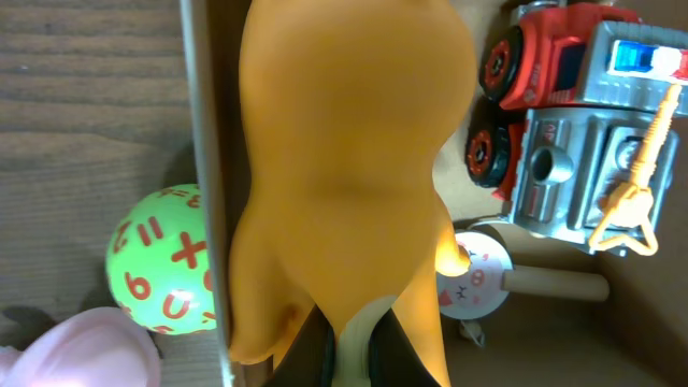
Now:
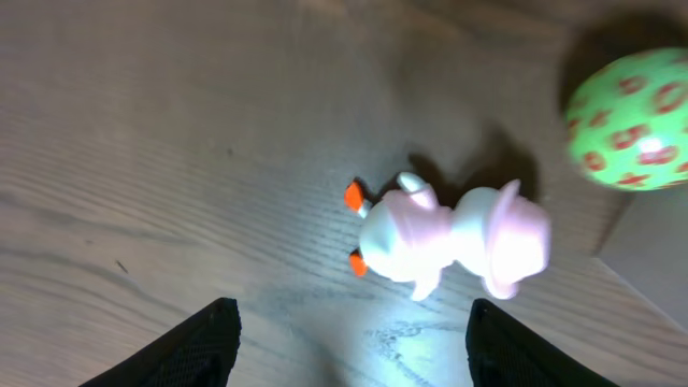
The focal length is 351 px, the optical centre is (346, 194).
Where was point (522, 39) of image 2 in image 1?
[58, 157]
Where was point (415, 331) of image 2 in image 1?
out of view
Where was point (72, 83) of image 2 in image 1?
out of view
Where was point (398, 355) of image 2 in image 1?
out of view
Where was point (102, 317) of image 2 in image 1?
out of view
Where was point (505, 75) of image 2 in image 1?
[62, 197]
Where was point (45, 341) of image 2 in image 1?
out of view
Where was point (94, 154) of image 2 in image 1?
out of view
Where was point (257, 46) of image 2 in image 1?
out of view
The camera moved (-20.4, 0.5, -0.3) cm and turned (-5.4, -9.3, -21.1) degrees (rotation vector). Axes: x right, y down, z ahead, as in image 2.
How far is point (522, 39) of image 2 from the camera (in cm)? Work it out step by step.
Match in image 1: (58, 157)
Lens distortion: small
With the camera's turn undone = (58, 157) rotated by (5.4, 9.3, 21.1) degrees = (170, 45)
Disparity in x = 170 − 522 = -352 px
Pixels from centre = 170 − 346 = -176 px
Depth = (focal length × move right − pixels from centre × move ahead) / disparity = (351 × (-20.4) − (-176) × (-0.3)) / (-352) = (-7160.4 − 52.8) / (-352) = -7213.2 / (-352) = 20.5 cm
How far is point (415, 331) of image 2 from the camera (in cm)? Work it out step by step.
Match in image 1: out of view, so can't triangulate
Depth by eye ≈ 25.6 cm
